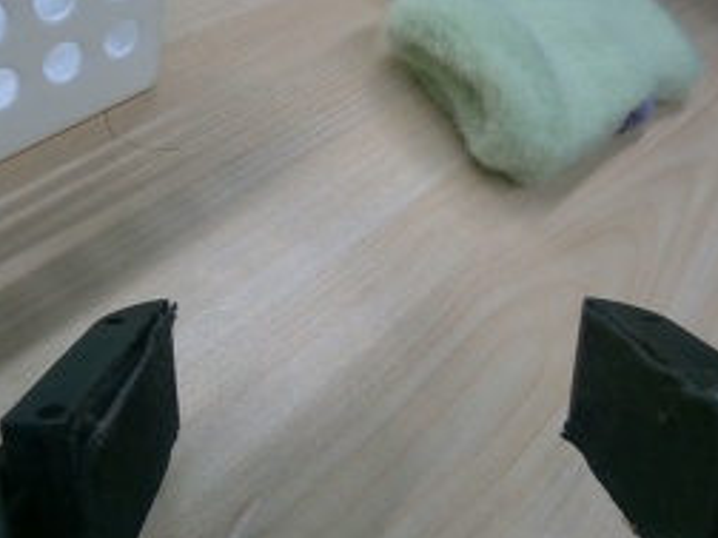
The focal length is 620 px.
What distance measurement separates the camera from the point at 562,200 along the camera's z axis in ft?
0.599

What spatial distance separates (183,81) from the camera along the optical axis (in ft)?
0.547

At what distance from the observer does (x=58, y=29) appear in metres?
0.121

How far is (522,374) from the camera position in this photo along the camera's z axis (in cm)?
14.5

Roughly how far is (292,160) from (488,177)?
0.057 meters

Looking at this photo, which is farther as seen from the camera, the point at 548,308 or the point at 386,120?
the point at 386,120

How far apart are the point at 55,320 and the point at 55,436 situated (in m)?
0.069

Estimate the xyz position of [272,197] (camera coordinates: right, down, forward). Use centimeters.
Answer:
(-2.2, -1.8, 15.3)

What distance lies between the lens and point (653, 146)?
210 mm

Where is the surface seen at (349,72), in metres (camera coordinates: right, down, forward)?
(-0.003, -0.059, 0.188)

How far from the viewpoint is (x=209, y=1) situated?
0.188 metres

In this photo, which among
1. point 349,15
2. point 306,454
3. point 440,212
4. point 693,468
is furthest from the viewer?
point 349,15

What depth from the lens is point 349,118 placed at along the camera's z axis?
6.96 inches

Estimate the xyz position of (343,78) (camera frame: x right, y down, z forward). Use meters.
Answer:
(-0.005, -0.056, 0.186)

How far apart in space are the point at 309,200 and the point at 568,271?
0.072 m

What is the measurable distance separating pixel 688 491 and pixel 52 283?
0.116 metres

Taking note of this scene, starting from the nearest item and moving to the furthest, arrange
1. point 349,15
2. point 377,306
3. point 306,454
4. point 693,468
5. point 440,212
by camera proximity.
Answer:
point 693,468, point 306,454, point 377,306, point 440,212, point 349,15

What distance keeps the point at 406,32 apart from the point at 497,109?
0.036 metres

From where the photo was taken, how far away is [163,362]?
0.086 m

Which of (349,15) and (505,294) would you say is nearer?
(505,294)

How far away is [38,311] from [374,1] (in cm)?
15.1

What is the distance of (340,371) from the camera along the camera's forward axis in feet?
0.434

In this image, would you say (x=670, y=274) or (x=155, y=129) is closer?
(x=155, y=129)
